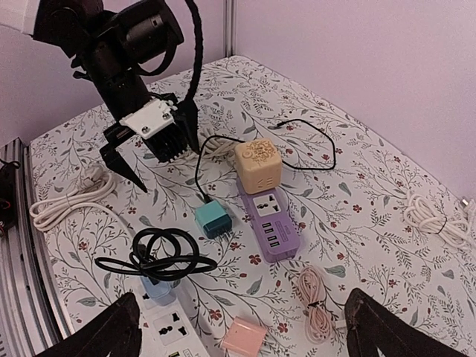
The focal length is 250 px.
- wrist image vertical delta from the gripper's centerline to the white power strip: down 180 mm
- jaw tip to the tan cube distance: 267 mm
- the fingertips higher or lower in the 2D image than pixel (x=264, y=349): higher
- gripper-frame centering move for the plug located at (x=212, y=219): left 38 mm; down 116 mm
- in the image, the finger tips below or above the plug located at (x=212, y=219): below
